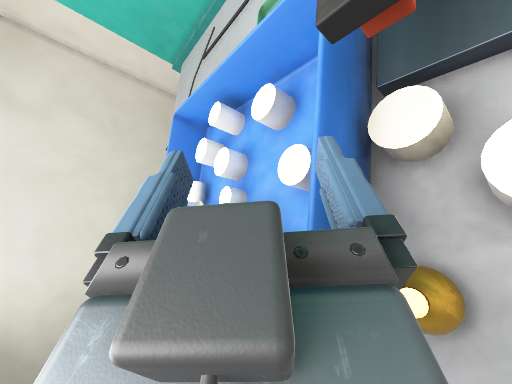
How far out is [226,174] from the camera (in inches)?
18.30

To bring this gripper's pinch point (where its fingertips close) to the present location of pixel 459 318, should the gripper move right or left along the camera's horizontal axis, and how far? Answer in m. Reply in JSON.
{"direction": "right", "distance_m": 0.176}

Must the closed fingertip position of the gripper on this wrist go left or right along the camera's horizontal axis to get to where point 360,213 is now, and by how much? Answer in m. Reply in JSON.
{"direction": "right", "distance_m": 0.048}

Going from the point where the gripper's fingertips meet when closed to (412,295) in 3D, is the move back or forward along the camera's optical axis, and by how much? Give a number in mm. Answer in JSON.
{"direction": "forward", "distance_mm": 30}

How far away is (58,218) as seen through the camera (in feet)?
4.835

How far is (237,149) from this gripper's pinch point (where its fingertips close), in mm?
382

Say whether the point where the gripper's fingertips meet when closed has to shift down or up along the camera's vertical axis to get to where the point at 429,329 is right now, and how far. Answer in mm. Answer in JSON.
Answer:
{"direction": "down", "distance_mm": 145}

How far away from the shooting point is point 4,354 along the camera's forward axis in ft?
4.212

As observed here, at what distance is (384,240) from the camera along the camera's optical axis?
7.9 centimetres

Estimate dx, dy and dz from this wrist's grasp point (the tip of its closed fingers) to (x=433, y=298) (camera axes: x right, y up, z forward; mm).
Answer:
(157, -116, 26)

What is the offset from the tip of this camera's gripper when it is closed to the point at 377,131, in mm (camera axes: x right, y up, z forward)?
(134, 41, 70)

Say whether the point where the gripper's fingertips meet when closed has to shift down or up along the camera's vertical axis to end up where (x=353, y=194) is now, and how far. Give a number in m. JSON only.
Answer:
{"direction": "down", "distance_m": 0.025}

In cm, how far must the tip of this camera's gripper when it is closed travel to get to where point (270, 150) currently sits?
27.9

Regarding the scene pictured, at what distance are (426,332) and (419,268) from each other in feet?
0.181

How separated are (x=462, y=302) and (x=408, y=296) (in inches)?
1.69

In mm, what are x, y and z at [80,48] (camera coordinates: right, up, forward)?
(-1307, 1069, 1575)

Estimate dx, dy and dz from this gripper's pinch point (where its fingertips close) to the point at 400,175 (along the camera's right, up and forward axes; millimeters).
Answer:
(172, -4, 90)

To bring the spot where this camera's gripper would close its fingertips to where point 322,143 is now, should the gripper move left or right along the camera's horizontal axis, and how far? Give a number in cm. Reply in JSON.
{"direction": "right", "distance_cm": 4.6}

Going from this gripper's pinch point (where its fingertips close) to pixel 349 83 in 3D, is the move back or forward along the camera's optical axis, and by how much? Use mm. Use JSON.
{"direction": "forward", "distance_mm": 90}

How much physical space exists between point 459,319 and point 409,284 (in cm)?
4.1
